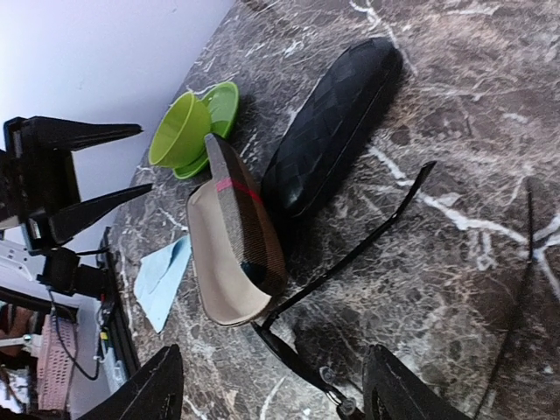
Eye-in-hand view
Question: Shift needed to aim at the green cup, excluding any forward motion?
Answer: Left: 115 millimetres and up: 10 millimetres

Question: Teleop check — nudging the hand 400 millimetres forward, would it still be short of the light blue cloth at pixel (162, 270)? Write 1 for yes and 0 for no.
Answer: 0

Question: Q: in the gripper's frame, how should the end effector translate to align with the black case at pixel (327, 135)?
Answer: Right: 36 millimetres and up: 50 millimetres

Question: Along the approach direction, how far must the gripper still advance to reach the green cup?
Answer: 284 millimetres

